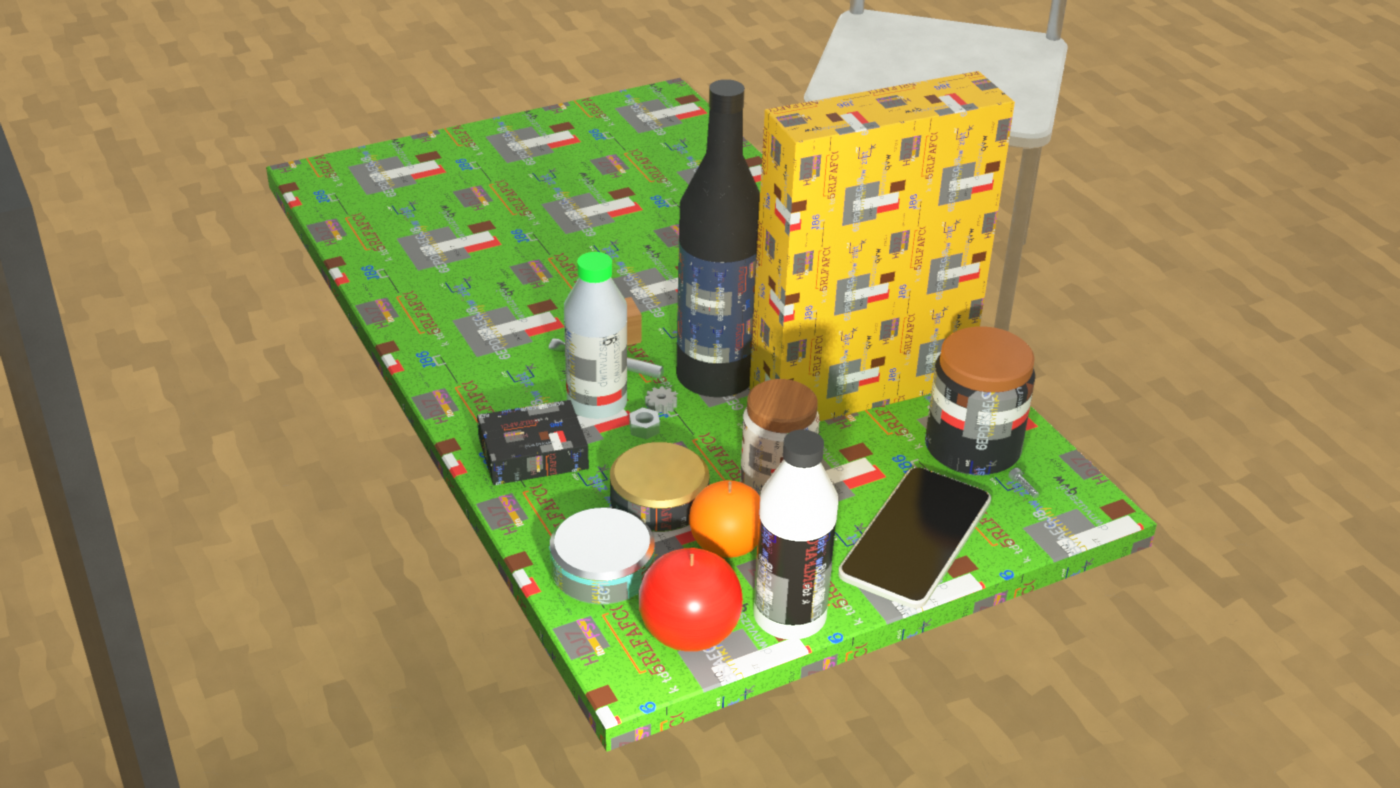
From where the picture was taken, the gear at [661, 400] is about 155 centimeters away.
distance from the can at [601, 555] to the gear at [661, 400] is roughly 24 centimeters
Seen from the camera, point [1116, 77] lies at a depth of 408 centimeters.
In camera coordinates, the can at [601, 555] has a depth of 134 centimeters.
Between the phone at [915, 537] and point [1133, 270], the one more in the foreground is the phone at [915, 537].
